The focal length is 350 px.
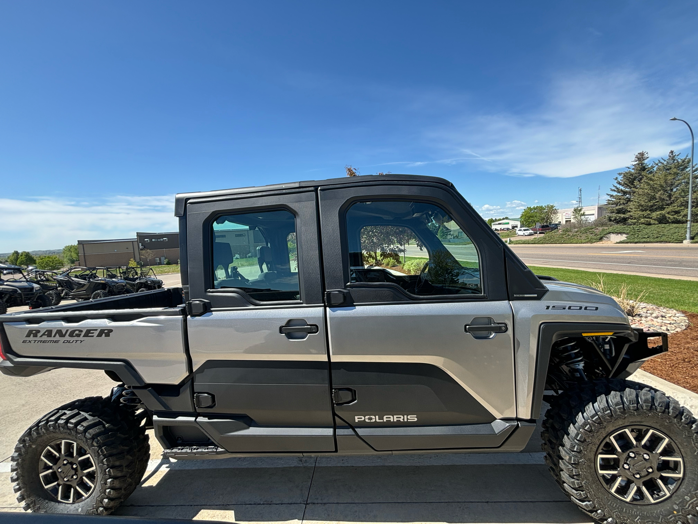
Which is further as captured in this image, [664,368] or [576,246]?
[576,246]

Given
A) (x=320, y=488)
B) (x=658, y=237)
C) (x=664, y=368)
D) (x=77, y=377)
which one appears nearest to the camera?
(x=320, y=488)

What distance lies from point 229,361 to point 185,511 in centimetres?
120

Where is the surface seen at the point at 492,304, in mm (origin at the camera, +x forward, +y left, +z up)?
(2154, -878, -260)

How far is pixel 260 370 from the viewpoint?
2230 mm

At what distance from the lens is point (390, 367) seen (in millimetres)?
2174

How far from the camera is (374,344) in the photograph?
2.14 metres

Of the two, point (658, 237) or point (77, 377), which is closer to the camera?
point (77, 377)

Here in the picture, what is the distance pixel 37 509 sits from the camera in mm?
2371

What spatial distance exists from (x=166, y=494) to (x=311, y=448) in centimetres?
134

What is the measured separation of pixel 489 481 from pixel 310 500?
1355 mm

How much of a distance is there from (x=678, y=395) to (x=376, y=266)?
151 inches

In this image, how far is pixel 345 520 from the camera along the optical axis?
2.32 m

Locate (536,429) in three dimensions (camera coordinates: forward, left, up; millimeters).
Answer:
(3463, -1853, -1652)

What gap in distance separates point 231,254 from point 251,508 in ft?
5.86

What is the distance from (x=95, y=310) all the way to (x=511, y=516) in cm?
323

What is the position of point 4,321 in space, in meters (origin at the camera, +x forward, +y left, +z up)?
(2.42, 2.38, -0.41)

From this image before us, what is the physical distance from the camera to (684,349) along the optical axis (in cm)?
489

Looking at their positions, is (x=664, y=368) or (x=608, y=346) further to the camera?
(x=664, y=368)

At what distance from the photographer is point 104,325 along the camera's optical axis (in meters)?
2.30

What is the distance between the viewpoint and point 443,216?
2303mm

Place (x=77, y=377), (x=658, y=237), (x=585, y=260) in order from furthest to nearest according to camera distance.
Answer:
1. (x=658, y=237)
2. (x=585, y=260)
3. (x=77, y=377)

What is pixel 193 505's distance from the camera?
252 cm
